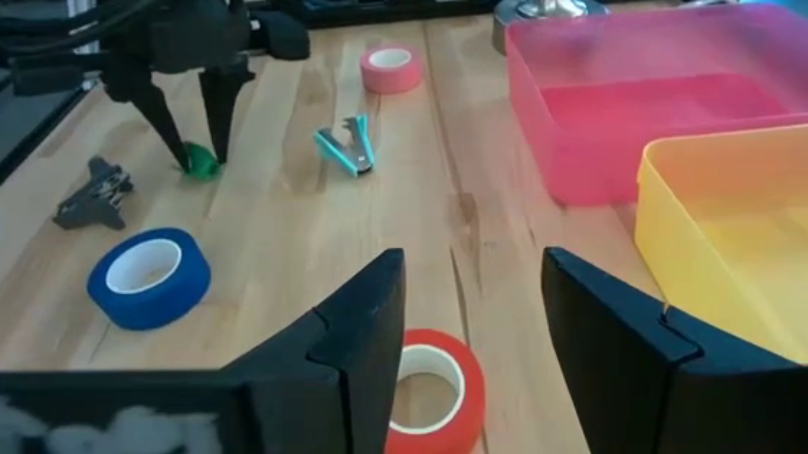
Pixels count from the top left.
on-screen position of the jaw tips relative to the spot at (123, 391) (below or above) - above
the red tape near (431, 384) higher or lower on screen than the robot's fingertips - lower
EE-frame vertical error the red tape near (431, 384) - 0.12 m down
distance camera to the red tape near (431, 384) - 0.24 m
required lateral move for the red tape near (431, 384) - left
